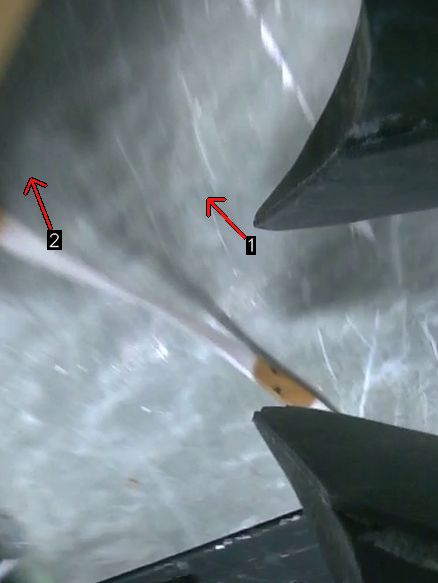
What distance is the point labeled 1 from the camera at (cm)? 18.4 centimetres
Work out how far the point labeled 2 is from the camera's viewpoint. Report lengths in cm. 19.0 centimetres
